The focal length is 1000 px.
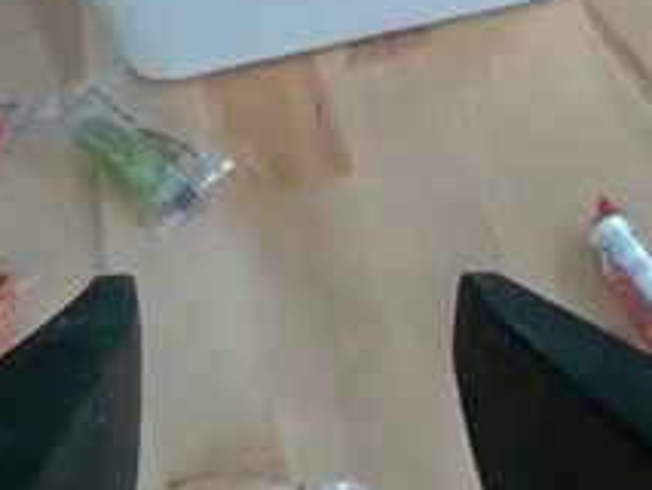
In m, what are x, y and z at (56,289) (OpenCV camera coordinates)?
(-0.089, 0.014, 0.322)

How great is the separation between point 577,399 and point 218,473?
20.5cm

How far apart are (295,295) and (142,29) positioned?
0.375 feet

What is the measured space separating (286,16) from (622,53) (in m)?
0.116

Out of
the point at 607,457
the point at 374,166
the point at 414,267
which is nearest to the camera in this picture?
the point at 607,457

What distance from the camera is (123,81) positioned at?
14.93 inches

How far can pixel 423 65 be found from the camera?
35.8 cm

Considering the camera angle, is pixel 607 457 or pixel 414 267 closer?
pixel 607 457

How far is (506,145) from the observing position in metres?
0.330

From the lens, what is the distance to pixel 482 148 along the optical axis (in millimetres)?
331

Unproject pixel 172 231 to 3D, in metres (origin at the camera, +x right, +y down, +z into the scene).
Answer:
(-0.052, -0.005, 0.331)

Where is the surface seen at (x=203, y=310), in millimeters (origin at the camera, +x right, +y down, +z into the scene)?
(-38, 20, 309)

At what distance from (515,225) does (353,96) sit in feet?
0.261

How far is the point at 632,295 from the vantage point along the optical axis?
283 millimetres

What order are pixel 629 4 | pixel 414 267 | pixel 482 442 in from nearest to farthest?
1. pixel 482 442
2. pixel 414 267
3. pixel 629 4

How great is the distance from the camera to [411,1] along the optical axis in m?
0.352

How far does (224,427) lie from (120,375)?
201mm

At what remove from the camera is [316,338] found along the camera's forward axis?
0.297 metres

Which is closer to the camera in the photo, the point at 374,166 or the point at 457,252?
the point at 457,252

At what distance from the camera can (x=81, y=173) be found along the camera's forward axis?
353 millimetres

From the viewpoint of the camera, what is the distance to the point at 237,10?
0.344 meters

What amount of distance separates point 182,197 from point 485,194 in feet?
0.328
